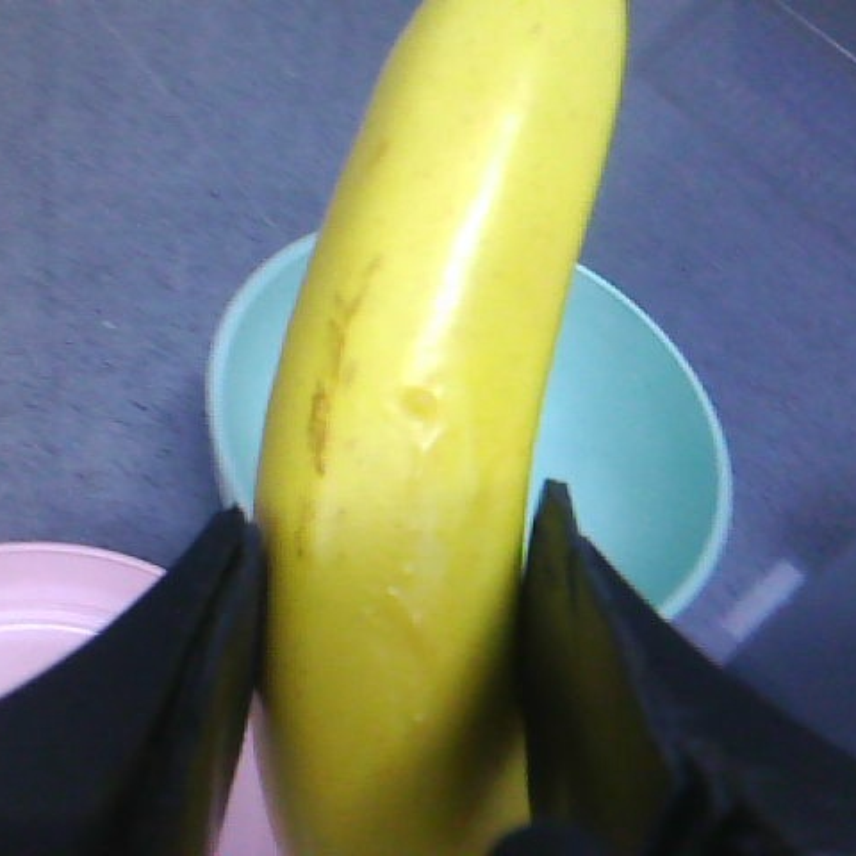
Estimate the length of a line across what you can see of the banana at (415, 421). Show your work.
True size ≈ 3.6 cm
Opposite edges: (269, 403), (534, 437)
Size in the image = √((534 − 269)² + (437 − 403)²) = 267 px
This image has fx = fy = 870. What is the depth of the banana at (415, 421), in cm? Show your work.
Distance = focal length × true size / size in the image = 870 × 3.6 / 267 = 11.7 cm
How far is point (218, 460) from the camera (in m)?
0.272
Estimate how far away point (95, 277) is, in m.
0.428
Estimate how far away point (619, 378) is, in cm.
38.1
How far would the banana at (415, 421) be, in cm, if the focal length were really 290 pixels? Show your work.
Distance = focal length × true size / size in the image = 290 × 3.6 / 267 = 3.9 cm
